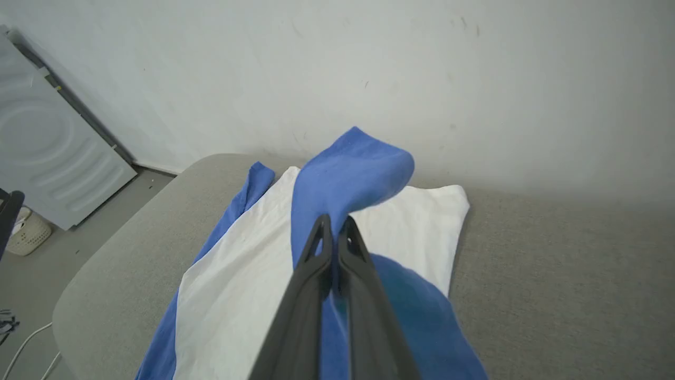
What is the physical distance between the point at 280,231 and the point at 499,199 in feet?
1.068

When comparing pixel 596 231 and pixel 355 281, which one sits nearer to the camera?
pixel 355 281

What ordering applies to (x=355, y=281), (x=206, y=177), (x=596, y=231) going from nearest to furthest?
(x=355, y=281) → (x=596, y=231) → (x=206, y=177)

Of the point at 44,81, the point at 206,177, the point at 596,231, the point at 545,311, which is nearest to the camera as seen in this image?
the point at 545,311

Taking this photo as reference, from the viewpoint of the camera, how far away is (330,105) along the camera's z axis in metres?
0.550

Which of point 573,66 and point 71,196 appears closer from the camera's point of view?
point 573,66

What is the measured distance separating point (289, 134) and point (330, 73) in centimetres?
24.2

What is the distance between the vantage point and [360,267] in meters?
0.078

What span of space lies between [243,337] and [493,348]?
266 millimetres

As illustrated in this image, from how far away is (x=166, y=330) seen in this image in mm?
336

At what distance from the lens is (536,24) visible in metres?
0.302

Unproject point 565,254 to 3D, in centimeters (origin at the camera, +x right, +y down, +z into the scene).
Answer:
(26.2, 7.5, 28.7)

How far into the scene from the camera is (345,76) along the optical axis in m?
0.482

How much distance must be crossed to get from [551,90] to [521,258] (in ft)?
0.766

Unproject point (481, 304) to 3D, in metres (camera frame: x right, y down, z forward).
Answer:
(0.152, 0.120, 0.268)

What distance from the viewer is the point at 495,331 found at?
0.247 metres

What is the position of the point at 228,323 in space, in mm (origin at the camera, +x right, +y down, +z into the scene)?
(-132, 168, 321)

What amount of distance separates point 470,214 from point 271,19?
0.472m

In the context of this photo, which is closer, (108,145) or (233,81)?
(233,81)

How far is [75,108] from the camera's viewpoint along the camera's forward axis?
4.217 feet

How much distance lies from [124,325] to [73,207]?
1.401 m

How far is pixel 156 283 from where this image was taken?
0.404 meters

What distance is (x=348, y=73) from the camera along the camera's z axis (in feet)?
1.557
